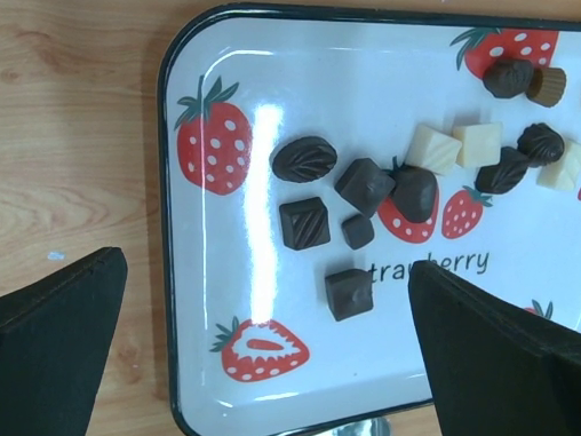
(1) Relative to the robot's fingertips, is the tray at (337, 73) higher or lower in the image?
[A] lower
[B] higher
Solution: [B] higher
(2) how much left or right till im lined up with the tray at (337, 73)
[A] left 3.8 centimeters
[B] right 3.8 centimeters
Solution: [B] right 3.8 centimeters
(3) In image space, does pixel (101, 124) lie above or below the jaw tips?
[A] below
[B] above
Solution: [B] above
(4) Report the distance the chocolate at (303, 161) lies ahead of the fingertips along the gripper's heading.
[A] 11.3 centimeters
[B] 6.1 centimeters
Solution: [A] 11.3 centimeters
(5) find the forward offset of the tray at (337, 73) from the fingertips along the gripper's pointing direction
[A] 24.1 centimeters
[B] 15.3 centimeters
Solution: [B] 15.3 centimeters
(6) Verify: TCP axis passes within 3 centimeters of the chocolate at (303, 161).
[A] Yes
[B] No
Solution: [B] No
